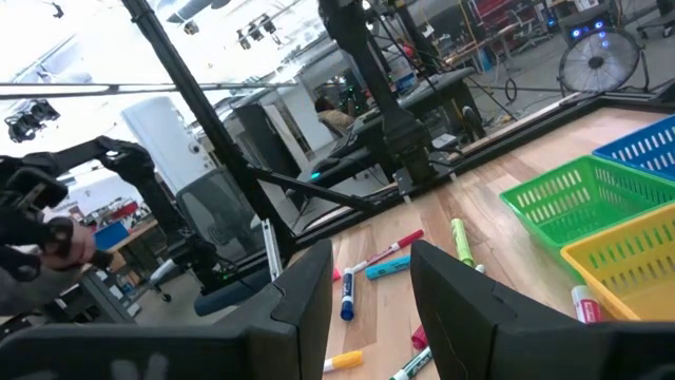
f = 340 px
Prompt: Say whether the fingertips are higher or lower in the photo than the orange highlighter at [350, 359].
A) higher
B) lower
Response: A)

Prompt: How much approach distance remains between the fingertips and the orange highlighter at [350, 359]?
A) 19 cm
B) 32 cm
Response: A)

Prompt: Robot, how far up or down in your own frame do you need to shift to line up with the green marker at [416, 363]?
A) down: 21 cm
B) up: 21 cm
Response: A)

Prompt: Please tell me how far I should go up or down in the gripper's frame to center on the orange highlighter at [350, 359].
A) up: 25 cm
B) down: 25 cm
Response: B)

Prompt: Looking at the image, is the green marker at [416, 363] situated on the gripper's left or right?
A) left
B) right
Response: B)

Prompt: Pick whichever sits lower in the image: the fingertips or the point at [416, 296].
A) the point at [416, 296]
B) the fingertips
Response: A)

